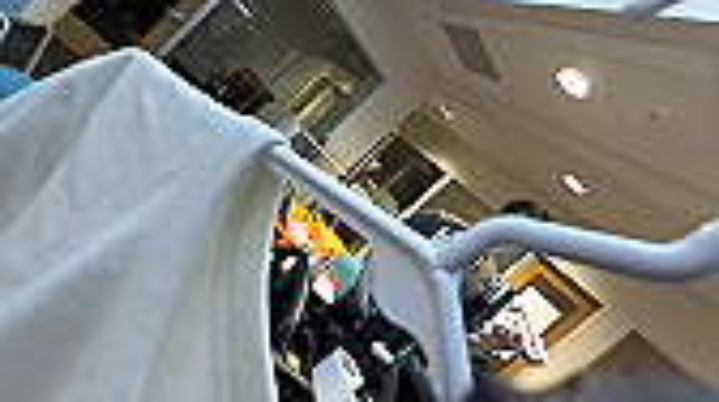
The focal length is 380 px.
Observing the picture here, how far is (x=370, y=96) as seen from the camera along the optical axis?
12.997 feet

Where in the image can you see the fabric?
(117, 237)

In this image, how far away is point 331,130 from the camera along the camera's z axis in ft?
13.068
